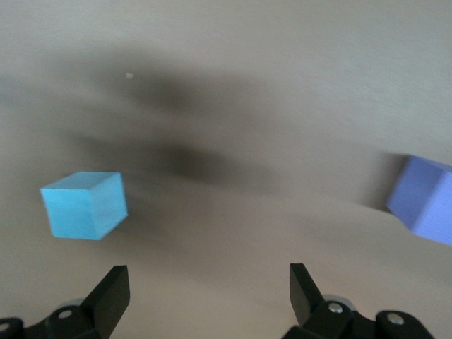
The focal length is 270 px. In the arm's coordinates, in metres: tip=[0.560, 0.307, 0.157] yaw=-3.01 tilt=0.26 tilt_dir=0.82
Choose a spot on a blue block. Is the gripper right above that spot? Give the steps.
Blue block: pixel (85, 203)
Going straight down, the gripper lands at: (244, 185)
Offset right in the image ≈ -0.148 m
Offset up in the image ≈ -0.002 m
Image right, in the arm's axes = (cos(yaw), sin(yaw)) = (cos(-3.01), sin(-3.01)) = (-0.991, -0.131)
Image up, in the arm's axes = (-sin(yaw), cos(yaw)) = (0.131, -0.991)
Move = offset right × image right + offset up × image up = -0.148 × (-0.991, -0.131) + (-0.002) × (0.131, -0.991) = (0.146, 0.021) m
New position = tip + move = (0.560, 0.307) + (0.146, 0.021) = (0.706, 0.328) m
Distance to move = √(0.146² + 0.021²) = 0.148 m
Lined up (within 0.02 m)? 0.148 ≥ 0.02, so no
